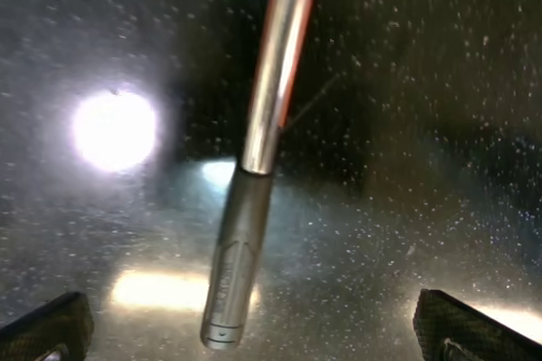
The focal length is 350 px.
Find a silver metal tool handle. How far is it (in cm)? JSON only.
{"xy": [238, 207], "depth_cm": 11.8}
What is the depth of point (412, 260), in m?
0.133
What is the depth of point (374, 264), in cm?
13.4
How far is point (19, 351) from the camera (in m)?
0.068
